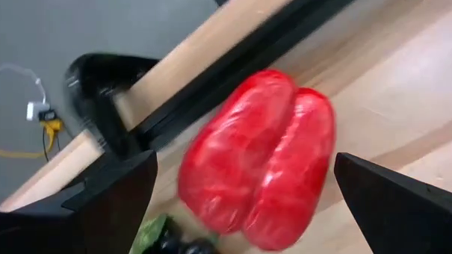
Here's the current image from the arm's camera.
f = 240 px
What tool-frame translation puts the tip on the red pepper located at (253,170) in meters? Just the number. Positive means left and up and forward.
-0.001, -0.005, 0.002
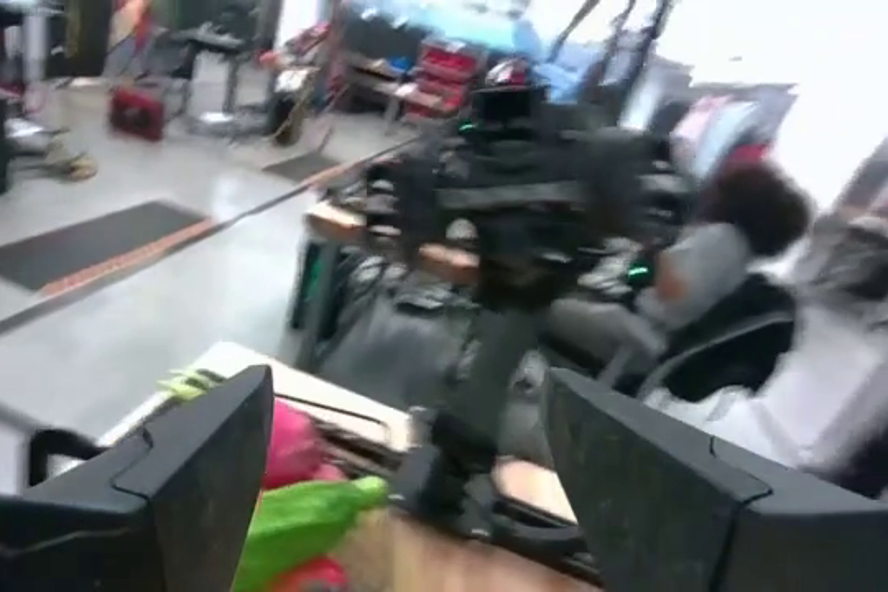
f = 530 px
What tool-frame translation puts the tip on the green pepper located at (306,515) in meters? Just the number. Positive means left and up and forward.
0.065, -0.271, 0.265
